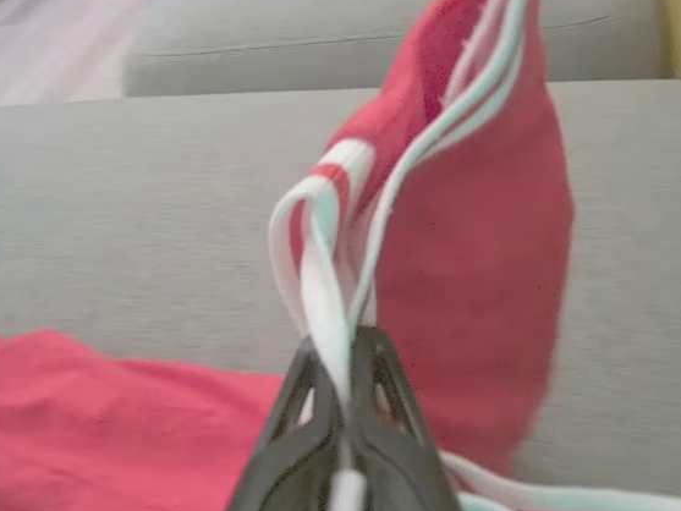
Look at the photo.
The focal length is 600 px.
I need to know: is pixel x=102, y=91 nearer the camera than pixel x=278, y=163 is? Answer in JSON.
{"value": false}
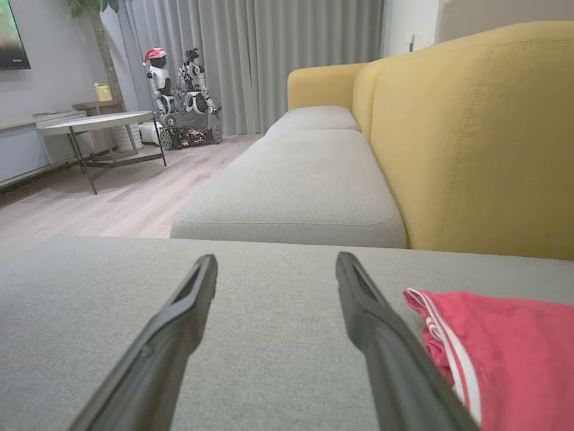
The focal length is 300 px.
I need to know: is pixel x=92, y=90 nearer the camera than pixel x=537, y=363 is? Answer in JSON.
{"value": false}
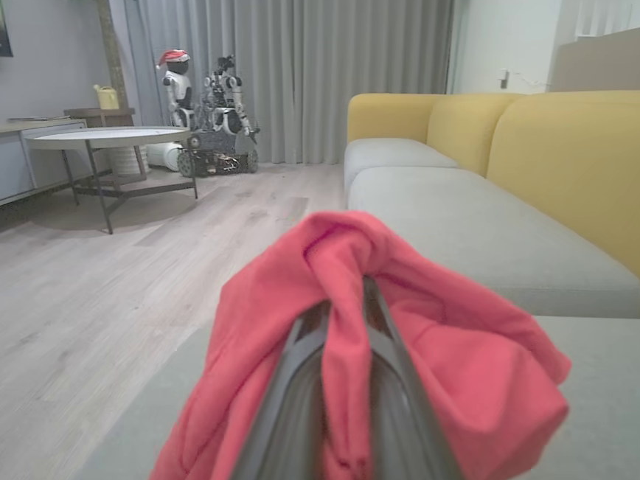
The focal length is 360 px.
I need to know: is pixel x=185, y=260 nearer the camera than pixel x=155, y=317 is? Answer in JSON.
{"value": false}
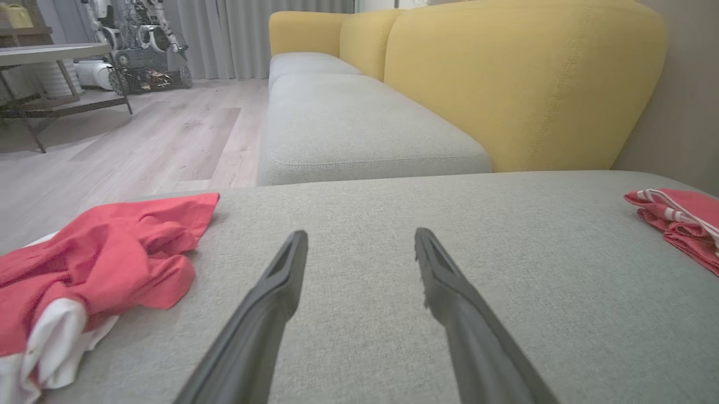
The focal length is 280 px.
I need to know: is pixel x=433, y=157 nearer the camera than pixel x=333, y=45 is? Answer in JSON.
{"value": true}
